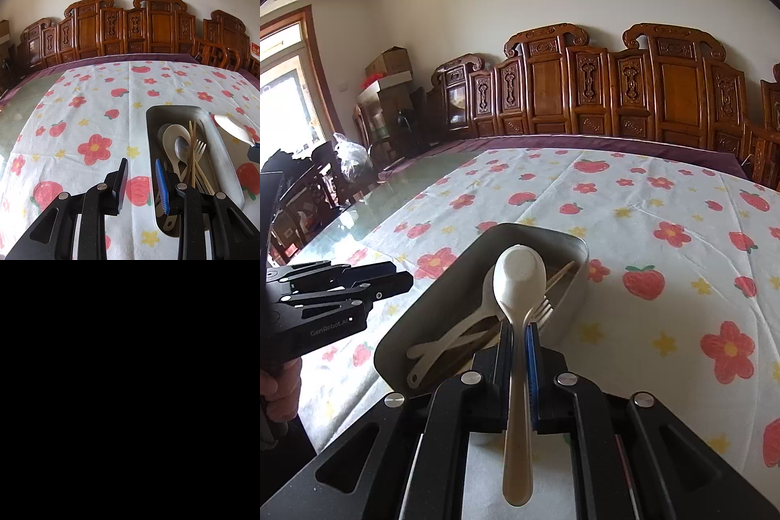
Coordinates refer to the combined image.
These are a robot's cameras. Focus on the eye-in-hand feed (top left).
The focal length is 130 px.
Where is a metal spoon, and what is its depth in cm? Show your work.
Position in the image: (181, 147)
Endpoints: (182, 136), (182, 161)
Apparent size = 161 − 136 = 25 px
Actual size ≈ 4.1 cm
Depth = focal length × actual size ÷ apparent size = 130 × 4.1 ÷ 25 = 21.3 cm
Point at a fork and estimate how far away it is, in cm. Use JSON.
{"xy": [199, 155], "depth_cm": 21.1}
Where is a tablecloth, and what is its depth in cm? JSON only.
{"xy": [100, 113], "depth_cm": 30.2}
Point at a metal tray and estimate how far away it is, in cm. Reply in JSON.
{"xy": [230, 161], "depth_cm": 15.4}
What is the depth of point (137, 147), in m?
0.24
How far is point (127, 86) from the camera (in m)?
0.39
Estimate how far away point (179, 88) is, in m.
0.39
